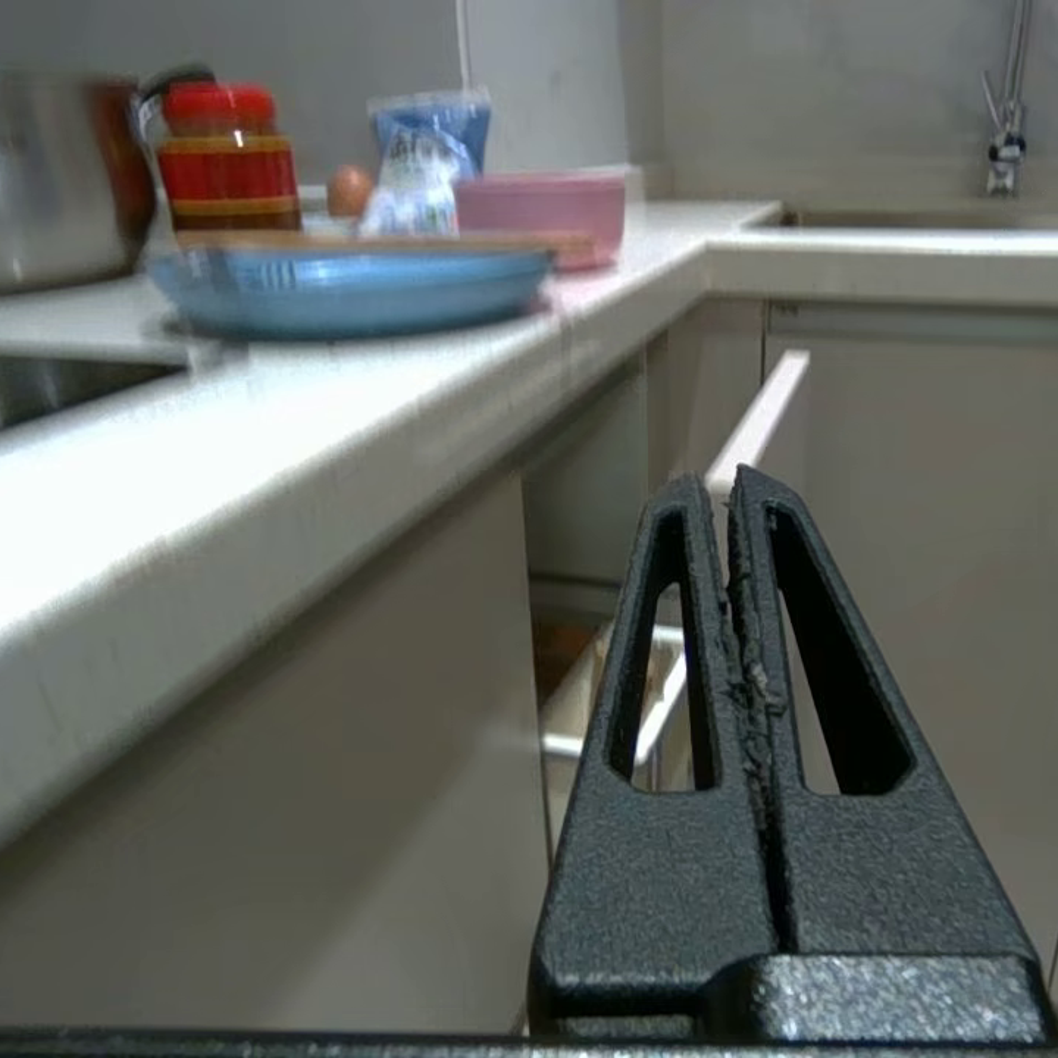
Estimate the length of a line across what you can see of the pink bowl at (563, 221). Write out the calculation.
Actual size ≈ 10.3 cm
Endpoints: (460, 221), (623, 221)
Size in the image = 623 - 460 = 163 px
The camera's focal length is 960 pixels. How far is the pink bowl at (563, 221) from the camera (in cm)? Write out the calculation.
Depth = focal length * actual size / size in the image = 960 * 10.3 / 163 = 60.7 cm
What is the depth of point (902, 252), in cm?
71.6
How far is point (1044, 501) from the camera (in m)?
0.775
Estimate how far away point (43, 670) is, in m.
0.191
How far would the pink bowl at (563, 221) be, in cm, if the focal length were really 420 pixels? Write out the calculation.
Depth = focal length * actual size / size in the image = 420 * 10.3 / 163 = 26.5 cm
